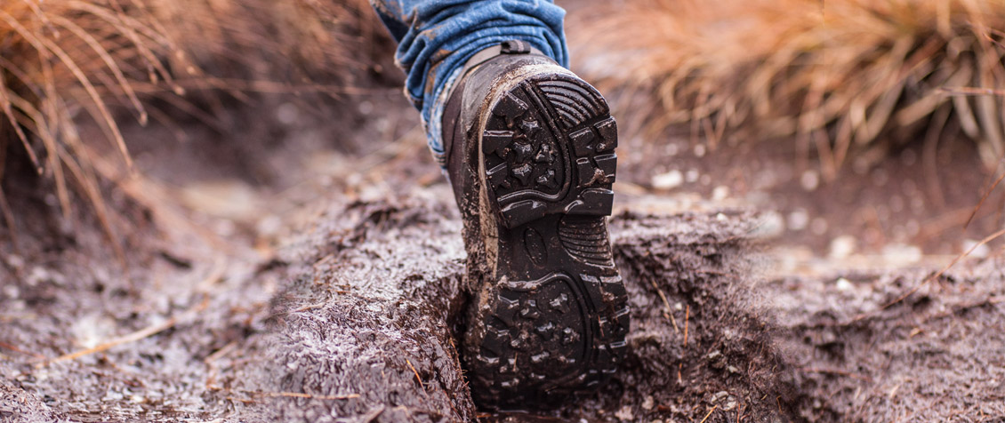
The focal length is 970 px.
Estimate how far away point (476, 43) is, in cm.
78.0
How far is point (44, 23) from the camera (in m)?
0.976
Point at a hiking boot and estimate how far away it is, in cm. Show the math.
Location: (535, 228)
Edges: (518, 41), (548, 406)
Apparent size = sqrt((548 - 518)^2 + (406 - 41)^2) = 366 px
Physical size ≈ 28.0 cm
Distance from the camera = focal length * physical size / apparent size = 970 * 28.0 / 366 = 74.2 cm
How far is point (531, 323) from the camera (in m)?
0.753
